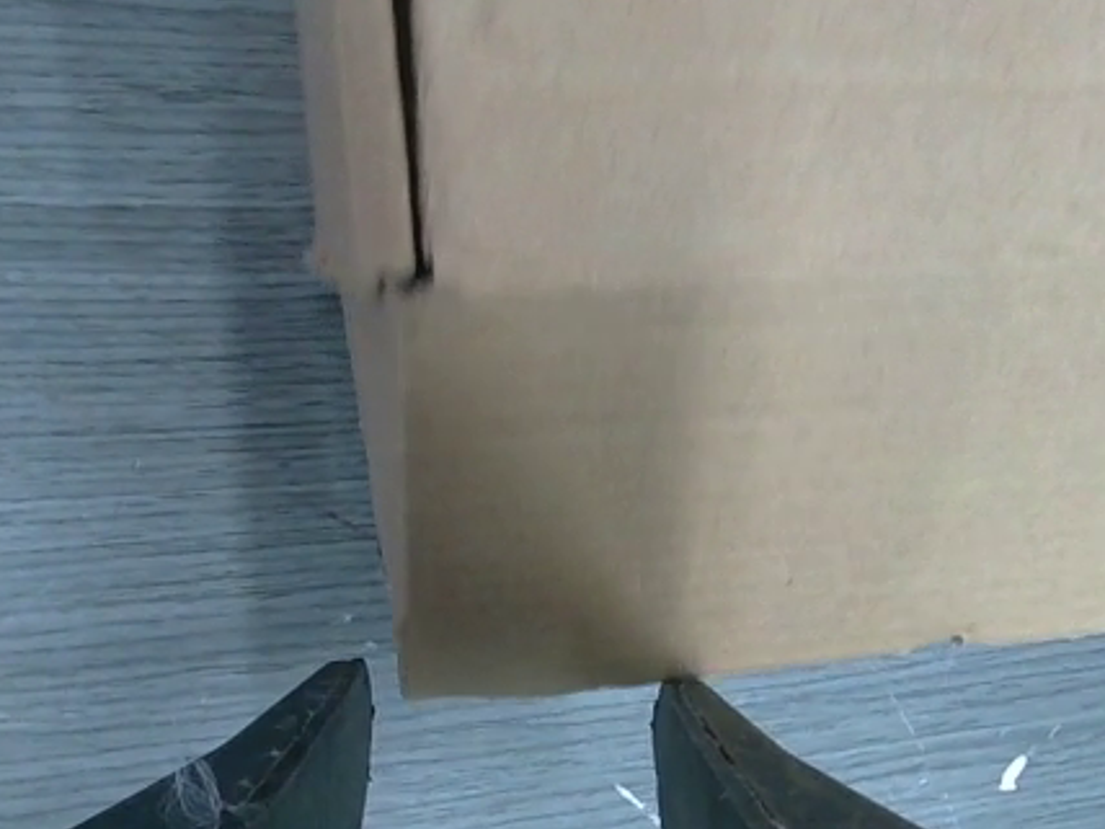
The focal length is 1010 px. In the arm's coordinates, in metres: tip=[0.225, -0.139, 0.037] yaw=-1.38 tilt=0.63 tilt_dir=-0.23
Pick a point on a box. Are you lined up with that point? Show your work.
Box: pixel (827, 303)
Going straight down, the gripper lands at: (502, 679)
Offset right in the image ≈ 0.032 m
Offset up in the image ≈ 0.056 m
Image right, in the arm's axes = (cos(yaw), sin(yaw)) = (cos(-1.38), sin(-1.38)) = (0.190, -0.982)
Image up, in the arm's axes = (-sin(yaw), cos(yaw)) = (0.982, 0.190)
Move = offset right · image right + offset up · image up = 0.032 · (0.190, -0.982) + 0.056 · (0.982, 0.190) = (0.061, -0.021) m
Target = tip + move = (0.225, -0.139) + (0.061, -0.021) = (0.286, -0.160) m
Length of the move = √(0.061² + (-0.021)²) = 0.065 m
Lined up (within 0.02 m)? 0.065 ≥ 0.02, so no
